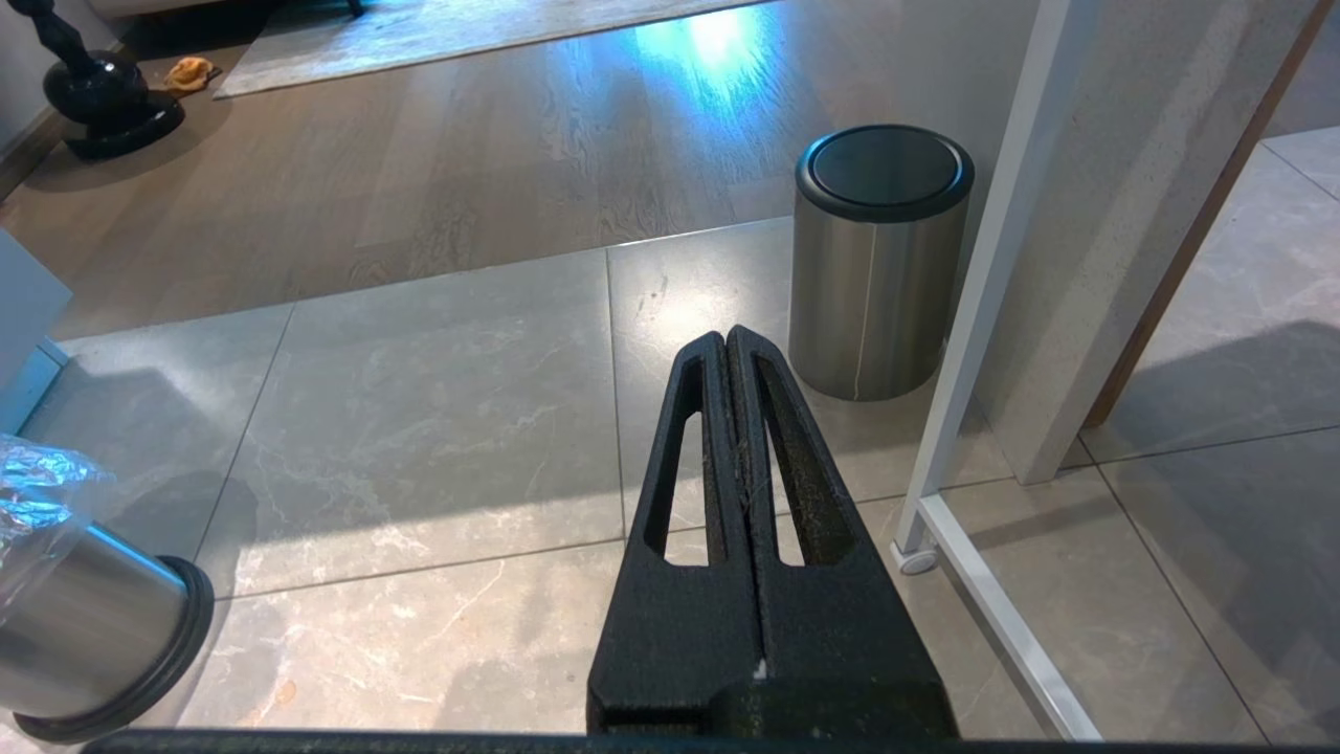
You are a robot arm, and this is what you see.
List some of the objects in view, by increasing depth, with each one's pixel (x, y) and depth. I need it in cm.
- white metal frame: [1063, 30]; 32.6 cm
- stainless steel trash can: [88, 648]; 71.6 cm
- stainless steel trash can: [879, 215]; 73.7 cm
- black lamp base: [140, 125]; 169.8 cm
- brown plush toy: [191, 74]; 189.5 cm

